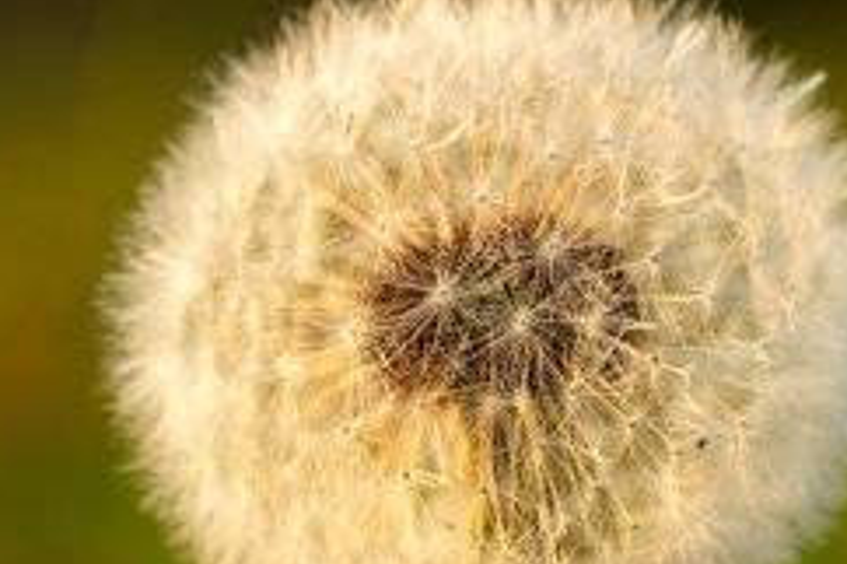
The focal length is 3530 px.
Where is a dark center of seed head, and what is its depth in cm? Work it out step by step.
Position in the image: (502, 310)
Edges: (369, 324), (638, 299)
Size in pixels = √((638 − 369)² + (324 − 299)²) = 270 px
True size ≈ 1.5 cm
Depth = focal length × true size ÷ size in pixels = 3530 × 1.5 ÷ 270 = 19.6 cm
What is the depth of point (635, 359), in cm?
19.6
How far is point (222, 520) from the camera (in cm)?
20.4
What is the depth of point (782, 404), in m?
0.202
